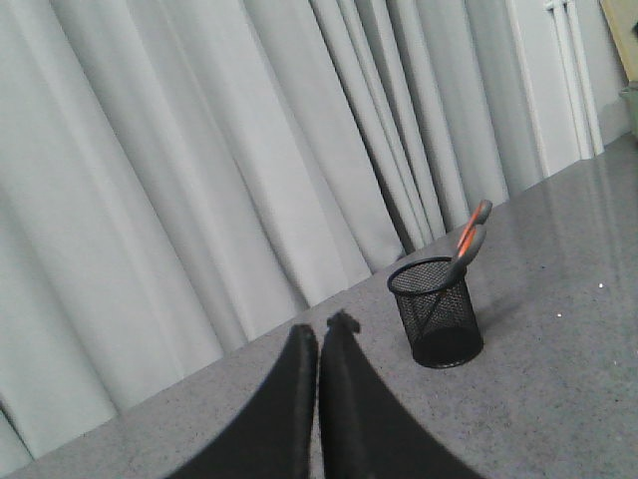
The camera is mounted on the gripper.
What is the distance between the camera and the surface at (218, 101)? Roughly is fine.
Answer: about 72 cm
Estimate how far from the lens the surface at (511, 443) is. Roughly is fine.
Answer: about 41 cm
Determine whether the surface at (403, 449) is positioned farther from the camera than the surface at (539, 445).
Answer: no
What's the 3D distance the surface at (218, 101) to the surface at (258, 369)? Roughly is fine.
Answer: about 38 cm
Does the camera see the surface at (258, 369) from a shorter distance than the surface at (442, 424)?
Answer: no
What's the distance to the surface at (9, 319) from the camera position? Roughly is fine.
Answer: about 57 cm
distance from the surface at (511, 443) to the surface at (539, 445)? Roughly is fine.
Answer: about 2 cm
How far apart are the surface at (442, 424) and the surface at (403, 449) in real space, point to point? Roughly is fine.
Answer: about 43 cm
